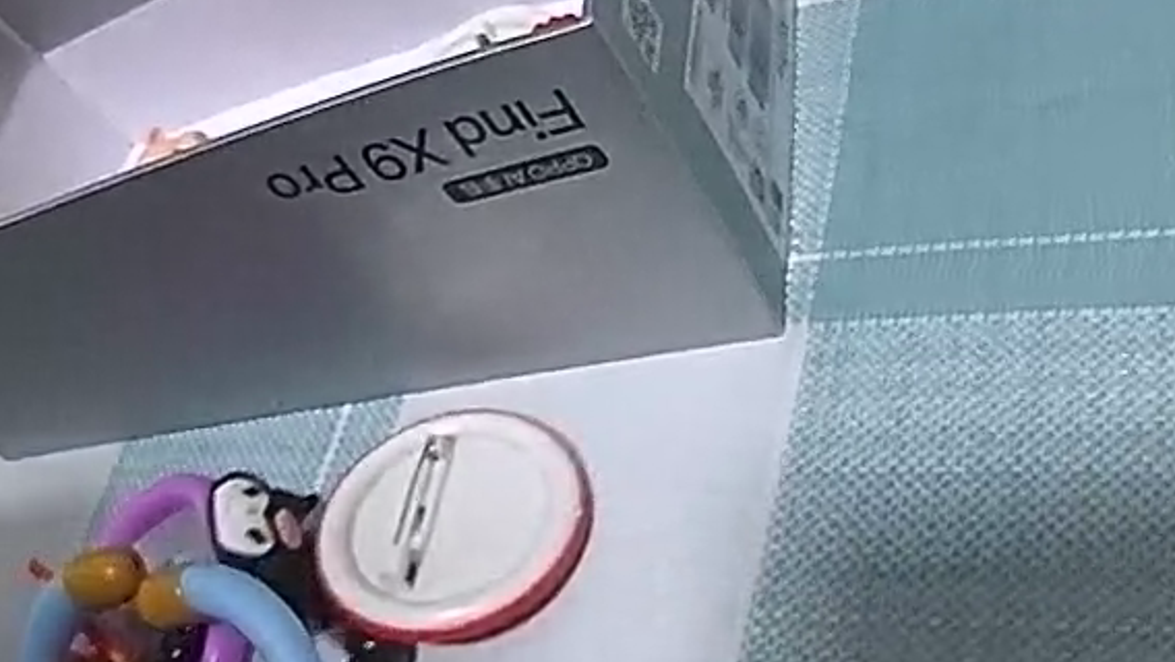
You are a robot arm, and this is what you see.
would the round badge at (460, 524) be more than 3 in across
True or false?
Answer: False.
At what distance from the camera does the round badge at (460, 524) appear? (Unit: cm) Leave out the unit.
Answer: 19.2
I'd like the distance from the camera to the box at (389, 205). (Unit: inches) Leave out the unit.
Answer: 6.9
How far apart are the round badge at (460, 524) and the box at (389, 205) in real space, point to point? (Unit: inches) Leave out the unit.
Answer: 1.9
